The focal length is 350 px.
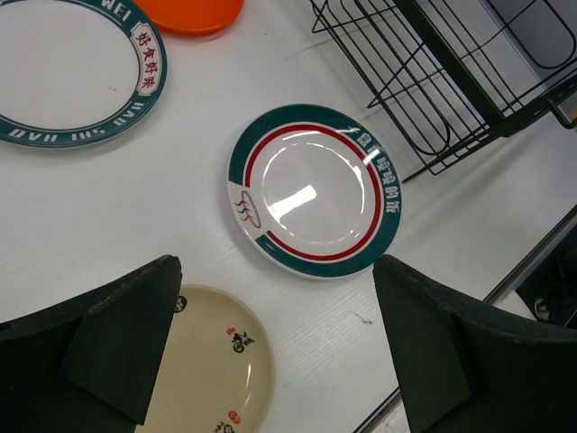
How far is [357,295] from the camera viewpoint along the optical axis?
1.226ft

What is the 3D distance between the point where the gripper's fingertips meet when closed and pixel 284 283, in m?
0.21

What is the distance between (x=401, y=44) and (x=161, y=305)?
1.708 ft

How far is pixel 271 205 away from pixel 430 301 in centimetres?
28.3

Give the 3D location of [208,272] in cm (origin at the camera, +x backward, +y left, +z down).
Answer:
(-33.1, 7.7, 4.8)

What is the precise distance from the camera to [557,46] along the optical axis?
0.50m

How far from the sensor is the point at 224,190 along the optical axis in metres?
0.36

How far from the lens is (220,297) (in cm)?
31.6

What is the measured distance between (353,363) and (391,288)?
25.4 cm

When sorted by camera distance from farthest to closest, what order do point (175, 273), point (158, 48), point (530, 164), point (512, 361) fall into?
point (530, 164), point (158, 48), point (175, 273), point (512, 361)

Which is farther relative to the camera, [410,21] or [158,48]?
[158,48]

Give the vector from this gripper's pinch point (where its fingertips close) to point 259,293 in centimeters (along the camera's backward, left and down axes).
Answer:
(-19.1, 2.5, 5.3)

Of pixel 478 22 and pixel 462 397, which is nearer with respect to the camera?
pixel 462 397

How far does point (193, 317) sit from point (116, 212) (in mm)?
118

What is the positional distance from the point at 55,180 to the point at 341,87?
0.34 metres

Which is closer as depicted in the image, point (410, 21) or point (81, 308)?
point (81, 308)

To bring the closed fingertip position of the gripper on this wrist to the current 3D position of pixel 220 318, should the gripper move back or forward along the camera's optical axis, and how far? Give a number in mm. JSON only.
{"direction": "forward", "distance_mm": 169}

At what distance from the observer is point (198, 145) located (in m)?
0.36

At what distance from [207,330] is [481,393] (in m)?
0.28

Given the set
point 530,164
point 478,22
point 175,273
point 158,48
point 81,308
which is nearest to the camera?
point 81,308

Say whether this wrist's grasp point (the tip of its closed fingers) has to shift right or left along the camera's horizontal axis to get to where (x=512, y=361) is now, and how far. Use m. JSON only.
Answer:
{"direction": "right", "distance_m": 0.043}

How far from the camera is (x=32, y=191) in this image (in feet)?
0.99

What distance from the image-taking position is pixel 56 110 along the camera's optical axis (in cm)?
32.4

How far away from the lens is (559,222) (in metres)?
0.51

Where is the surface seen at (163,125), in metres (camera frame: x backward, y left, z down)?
(-0.358, 0.130, -0.098)

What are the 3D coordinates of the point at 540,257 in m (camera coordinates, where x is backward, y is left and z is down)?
(-0.474, -0.339, 0.049)

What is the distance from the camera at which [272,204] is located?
368mm
